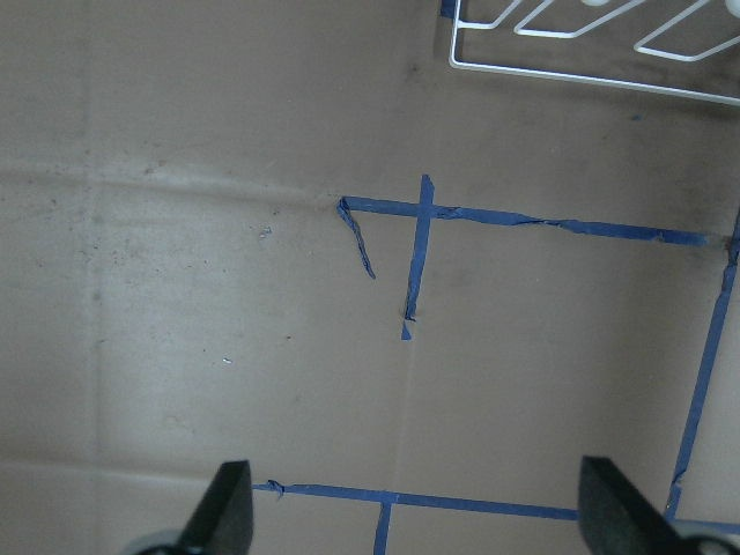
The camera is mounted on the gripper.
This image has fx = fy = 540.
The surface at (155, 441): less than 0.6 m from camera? yes
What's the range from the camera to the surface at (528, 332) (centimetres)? 43 cm
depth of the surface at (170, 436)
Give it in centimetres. 45 cm
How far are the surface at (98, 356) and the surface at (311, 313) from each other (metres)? 0.18 m
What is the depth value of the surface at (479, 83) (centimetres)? 39 cm
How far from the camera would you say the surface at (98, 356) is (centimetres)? 43 cm
